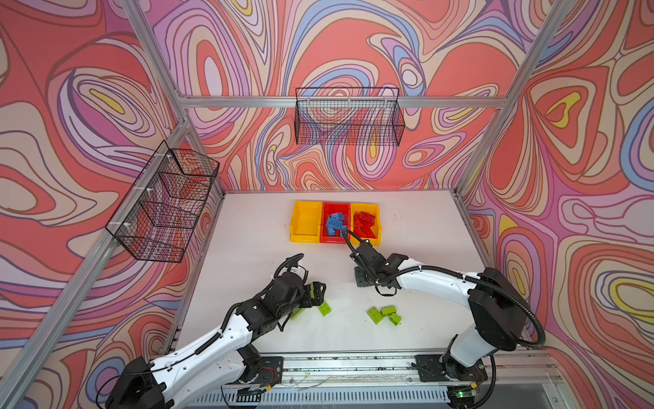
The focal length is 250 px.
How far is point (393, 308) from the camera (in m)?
0.847
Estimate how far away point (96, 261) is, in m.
0.567
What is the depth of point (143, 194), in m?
0.706
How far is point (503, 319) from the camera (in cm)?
44.7
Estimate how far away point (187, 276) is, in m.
0.992
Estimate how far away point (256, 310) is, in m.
0.582
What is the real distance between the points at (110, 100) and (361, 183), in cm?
96.8
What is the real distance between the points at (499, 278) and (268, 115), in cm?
92.8
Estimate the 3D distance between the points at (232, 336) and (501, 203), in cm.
103.6
